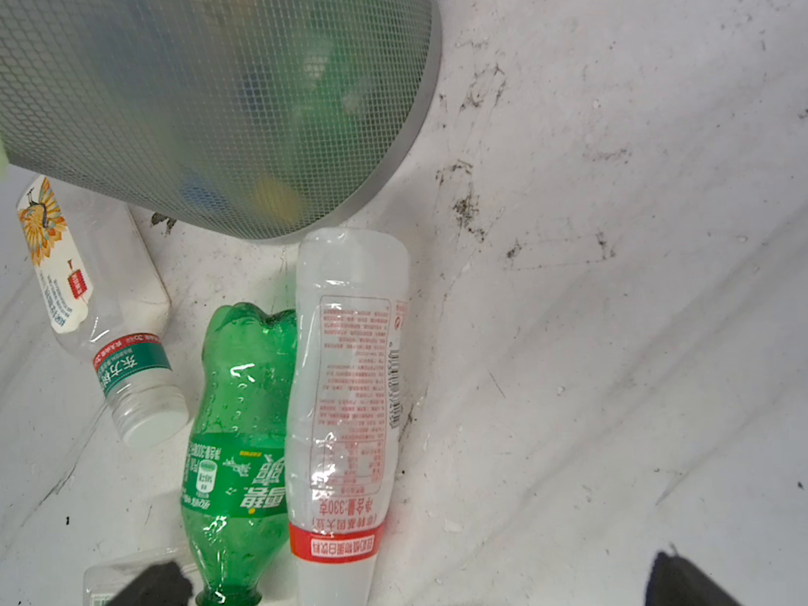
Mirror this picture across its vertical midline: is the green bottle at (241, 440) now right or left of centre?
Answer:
right
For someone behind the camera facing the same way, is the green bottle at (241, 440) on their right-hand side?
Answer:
no
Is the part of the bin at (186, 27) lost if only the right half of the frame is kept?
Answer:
yes
